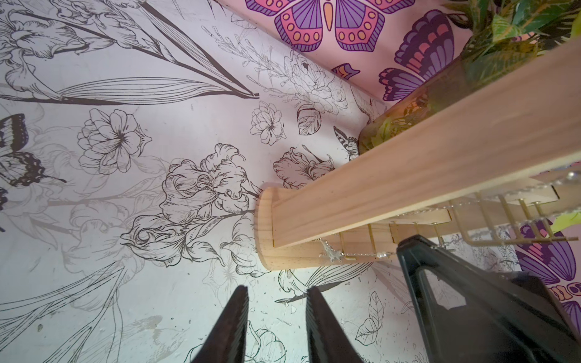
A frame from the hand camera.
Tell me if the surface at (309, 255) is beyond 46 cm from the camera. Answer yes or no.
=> no
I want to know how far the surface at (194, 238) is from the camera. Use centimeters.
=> About 20.2 cm.
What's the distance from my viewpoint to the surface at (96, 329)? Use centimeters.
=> Looks like 15.0 cm.
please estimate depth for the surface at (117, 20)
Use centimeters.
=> About 22.3 cm.
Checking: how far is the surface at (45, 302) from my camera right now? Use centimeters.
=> About 14.0 cm from the camera.
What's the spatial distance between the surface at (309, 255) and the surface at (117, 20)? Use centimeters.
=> Estimated: 33.1 cm.
